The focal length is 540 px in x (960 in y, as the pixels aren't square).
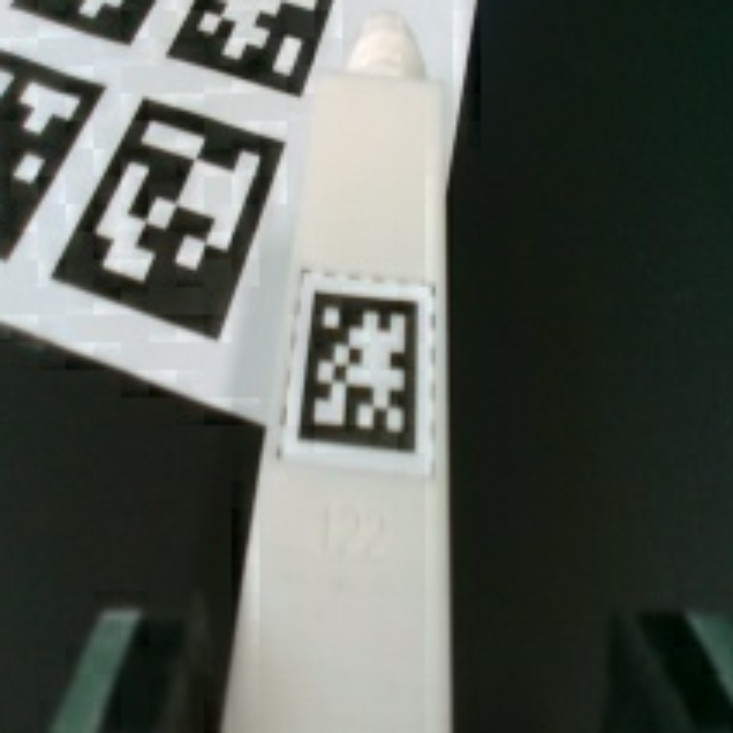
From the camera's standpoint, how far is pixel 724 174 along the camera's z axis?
16.5cm

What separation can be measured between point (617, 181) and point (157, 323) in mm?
133

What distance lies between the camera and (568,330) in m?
0.140

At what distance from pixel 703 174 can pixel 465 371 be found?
9.0cm

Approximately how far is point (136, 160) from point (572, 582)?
137mm

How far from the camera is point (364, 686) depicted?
0.244 feet

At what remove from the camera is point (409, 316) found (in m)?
0.101

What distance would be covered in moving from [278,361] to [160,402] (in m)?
0.048

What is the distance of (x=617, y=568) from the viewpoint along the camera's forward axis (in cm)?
11.5

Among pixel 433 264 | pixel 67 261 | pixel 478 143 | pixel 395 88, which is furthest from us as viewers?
pixel 478 143

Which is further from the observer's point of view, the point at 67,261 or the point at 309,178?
the point at 67,261

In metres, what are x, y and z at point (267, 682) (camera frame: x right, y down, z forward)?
(-0.013, 0.024, 0.075)

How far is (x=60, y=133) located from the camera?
170 millimetres

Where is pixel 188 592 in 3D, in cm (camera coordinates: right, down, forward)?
(-3.6, 2.6, 11.2)

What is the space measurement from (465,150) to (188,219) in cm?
8.3

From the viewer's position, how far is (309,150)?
12.0 centimetres

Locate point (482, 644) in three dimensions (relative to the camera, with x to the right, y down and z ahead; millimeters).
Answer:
(23, 31, 108)

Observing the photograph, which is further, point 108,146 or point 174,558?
point 108,146

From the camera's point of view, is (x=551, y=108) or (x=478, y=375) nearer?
(x=478, y=375)

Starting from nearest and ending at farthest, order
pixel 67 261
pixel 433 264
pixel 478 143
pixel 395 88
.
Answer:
pixel 433 264 → pixel 395 88 → pixel 67 261 → pixel 478 143

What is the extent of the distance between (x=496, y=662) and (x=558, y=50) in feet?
0.435

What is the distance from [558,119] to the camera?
17.4 cm

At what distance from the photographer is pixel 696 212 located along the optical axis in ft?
0.518
